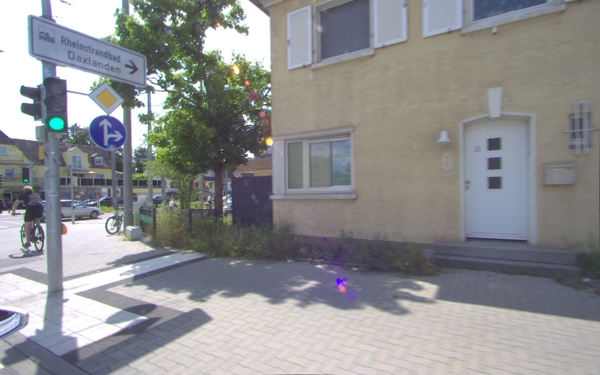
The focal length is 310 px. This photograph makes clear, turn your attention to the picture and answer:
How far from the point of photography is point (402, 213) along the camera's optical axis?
246 inches

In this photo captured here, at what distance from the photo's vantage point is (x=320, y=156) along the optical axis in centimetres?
744

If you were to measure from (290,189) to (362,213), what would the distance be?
202cm

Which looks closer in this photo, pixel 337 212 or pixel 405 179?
pixel 405 179

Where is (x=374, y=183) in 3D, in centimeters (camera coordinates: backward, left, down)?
(-653, -157, -20)

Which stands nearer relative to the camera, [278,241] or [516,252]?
[516,252]

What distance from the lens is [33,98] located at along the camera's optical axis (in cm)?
501

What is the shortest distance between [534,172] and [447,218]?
1.56 meters

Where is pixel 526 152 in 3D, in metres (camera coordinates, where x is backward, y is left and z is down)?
(-5.50, -4.05, -0.69)

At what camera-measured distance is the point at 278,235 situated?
6585mm

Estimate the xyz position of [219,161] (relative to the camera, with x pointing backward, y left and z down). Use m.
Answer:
(-10.25, 2.69, -1.01)

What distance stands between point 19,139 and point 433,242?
61754 mm

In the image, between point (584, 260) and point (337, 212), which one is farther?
point (337, 212)

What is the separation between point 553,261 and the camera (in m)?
4.72

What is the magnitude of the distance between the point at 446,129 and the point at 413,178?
1.08 meters

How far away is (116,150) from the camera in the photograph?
557 cm

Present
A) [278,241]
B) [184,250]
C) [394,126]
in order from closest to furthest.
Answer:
[394,126] < [278,241] < [184,250]

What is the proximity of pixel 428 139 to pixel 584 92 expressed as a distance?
7.71ft

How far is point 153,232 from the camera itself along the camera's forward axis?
899cm

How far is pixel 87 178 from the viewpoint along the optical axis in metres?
47.4

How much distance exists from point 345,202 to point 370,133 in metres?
1.54

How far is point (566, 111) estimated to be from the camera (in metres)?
4.97

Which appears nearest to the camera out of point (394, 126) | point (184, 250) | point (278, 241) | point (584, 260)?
point (584, 260)
